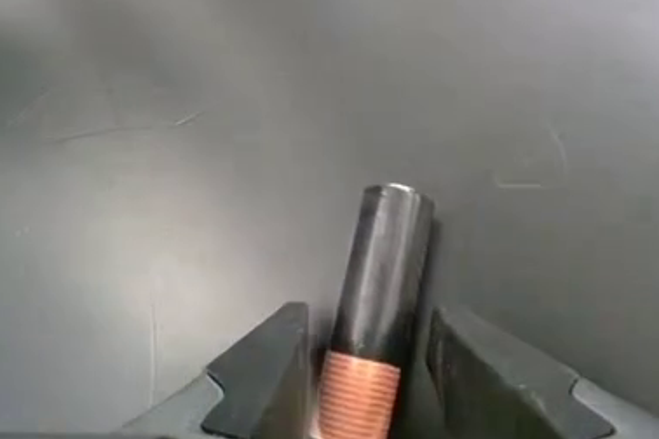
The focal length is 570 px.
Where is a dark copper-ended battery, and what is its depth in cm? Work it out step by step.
Position in the image: (373, 326)
Opposite edges: (338, 311), (411, 328)
Size in the image = sqrt((411 - 338)^2 + (328 - 311)^2) = 75 px
Actual size ≈ 1.3 cm
Depth = focal length * actual size / size in the image = 570 * 1.3 / 75 = 9.9 cm
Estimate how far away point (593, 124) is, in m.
0.101
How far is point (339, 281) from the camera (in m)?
0.105
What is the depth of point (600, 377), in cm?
9.5
